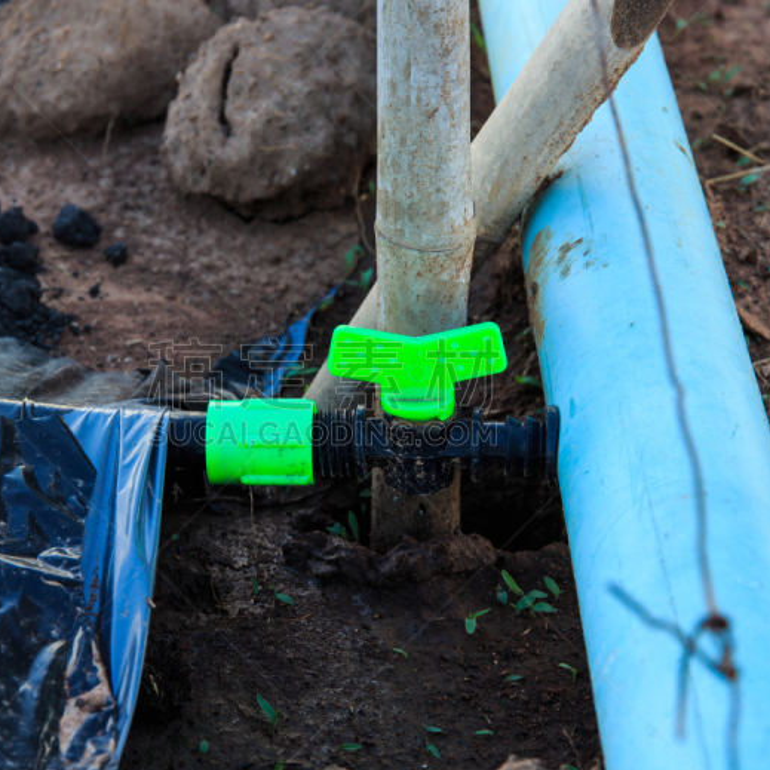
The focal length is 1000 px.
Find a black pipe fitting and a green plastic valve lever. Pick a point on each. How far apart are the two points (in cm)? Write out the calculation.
Black pipe fitting: pixel (402, 445), depth ≈ 27.5 cm
Green plastic valve lever: pixel (417, 365), depth ≈ 26.6 cm
Gap across the image ≈ 2.2 cm
Depth gap = 27.5 − 26.6 = 0.9 cm
Total distance = √(gap across the image² + depth gap²) = √(2.2² + 0.9²) = 2.4 cm
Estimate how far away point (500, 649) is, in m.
0.279
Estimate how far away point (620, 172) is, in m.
0.283
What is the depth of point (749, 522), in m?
0.217
